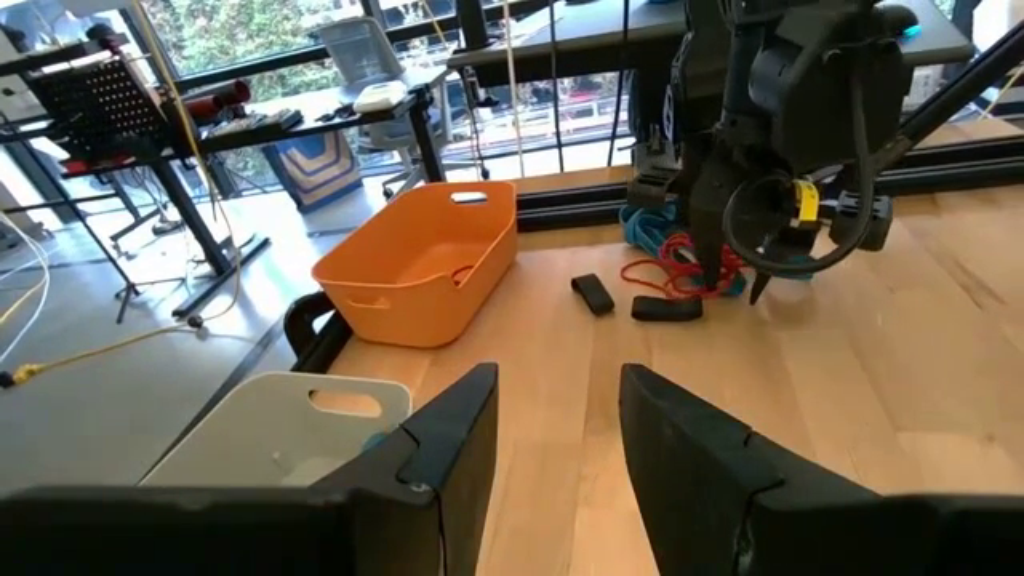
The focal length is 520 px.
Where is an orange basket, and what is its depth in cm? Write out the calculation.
Pixel: (460, 256)
Endpoints: (352, 327), (514, 196)
Apparent size = √((514 - 352)² + (327 - 196)²) = 208 px
Actual size ≈ 21.4 cm
Depth = focal length · actual size / apparent size = 520 · 21.4 / 208 = 53.5 cm
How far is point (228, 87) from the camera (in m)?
2.258
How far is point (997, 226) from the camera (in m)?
0.437
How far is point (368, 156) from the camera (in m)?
3.512
